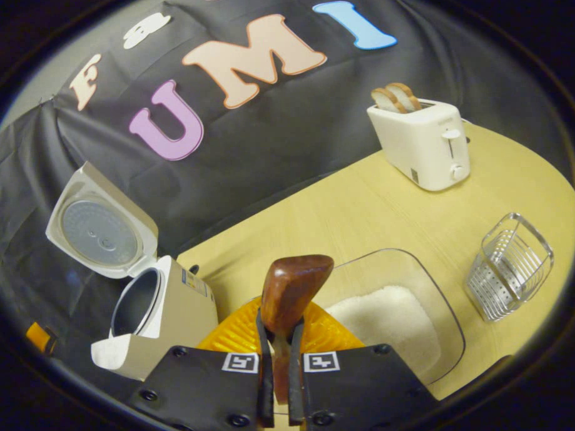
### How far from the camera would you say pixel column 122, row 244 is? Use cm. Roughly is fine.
Approximately 30 centimeters.

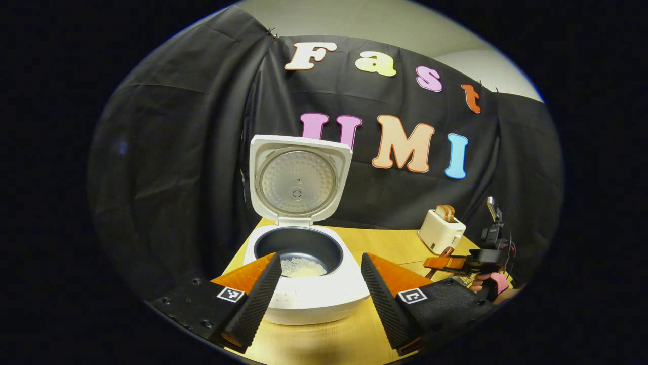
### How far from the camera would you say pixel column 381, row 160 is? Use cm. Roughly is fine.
Approximately 73 centimeters.

